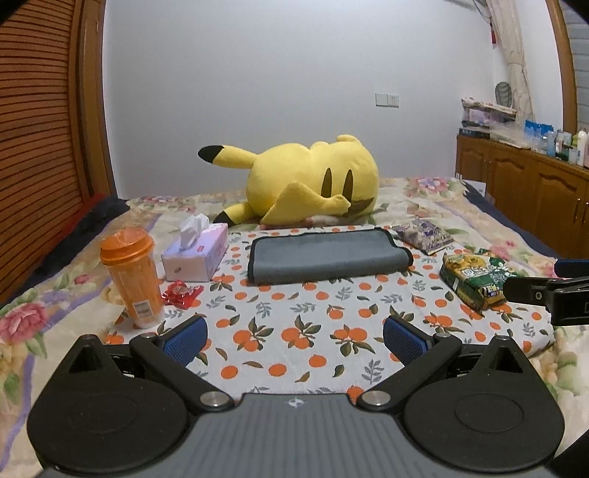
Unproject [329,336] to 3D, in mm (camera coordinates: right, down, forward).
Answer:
(44, 109, 354)

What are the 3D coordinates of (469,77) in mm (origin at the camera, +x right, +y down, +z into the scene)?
(1350, -1391, 1482)

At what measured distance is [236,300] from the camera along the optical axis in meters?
0.432

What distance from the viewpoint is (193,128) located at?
1608 mm

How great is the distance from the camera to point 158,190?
1778mm

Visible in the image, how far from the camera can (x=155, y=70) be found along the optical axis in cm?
137.2

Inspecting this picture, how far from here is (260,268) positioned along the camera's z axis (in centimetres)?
47.1

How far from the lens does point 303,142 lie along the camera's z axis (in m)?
1.721

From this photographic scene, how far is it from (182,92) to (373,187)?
1512mm

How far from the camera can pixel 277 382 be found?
0.286 meters

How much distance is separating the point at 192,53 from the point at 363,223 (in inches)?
64.08

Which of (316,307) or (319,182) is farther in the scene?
(319,182)

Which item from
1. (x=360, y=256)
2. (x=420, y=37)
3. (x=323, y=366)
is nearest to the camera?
(x=323, y=366)

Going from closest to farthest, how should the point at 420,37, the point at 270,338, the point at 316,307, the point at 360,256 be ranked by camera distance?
the point at 270,338 < the point at 316,307 < the point at 360,256 < the point at 420,37

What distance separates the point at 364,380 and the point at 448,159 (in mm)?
2075

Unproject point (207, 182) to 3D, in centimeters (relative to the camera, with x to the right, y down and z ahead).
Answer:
(-61.7, -50.2, 178.8)

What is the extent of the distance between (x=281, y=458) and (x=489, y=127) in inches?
81.61

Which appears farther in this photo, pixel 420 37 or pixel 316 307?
pixel 420 37

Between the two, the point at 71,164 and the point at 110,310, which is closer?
the point at 110,310

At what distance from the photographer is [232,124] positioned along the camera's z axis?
5.335 ft

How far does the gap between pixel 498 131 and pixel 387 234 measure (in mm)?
1486

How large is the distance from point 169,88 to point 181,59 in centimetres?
21.9

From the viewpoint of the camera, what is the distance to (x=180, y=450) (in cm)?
4.0
